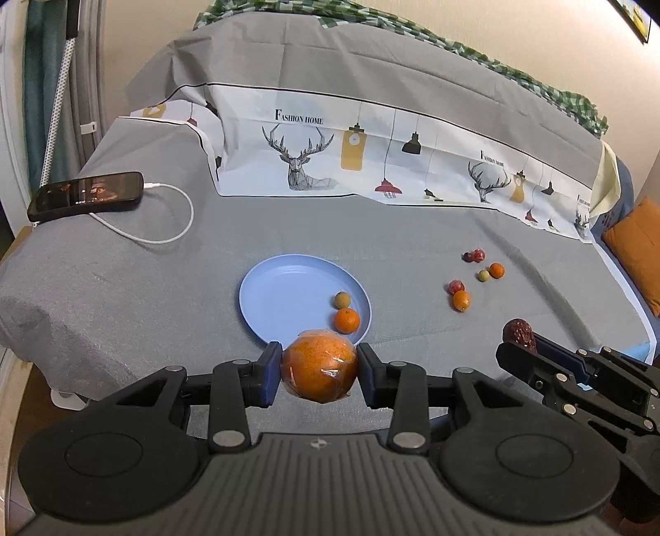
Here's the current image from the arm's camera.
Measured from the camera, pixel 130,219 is 30.7 cm away.
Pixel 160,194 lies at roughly 36.1 cm from the camera.
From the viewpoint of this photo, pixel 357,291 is 48.5 cm away.
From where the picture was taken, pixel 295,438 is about 6.1 cm away.
